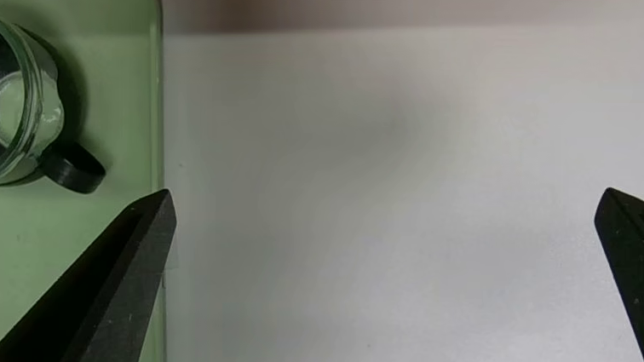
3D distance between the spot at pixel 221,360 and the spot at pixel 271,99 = 5.2 inches.
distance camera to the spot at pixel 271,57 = 11.2 inches.
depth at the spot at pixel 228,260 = 10.9 inches.
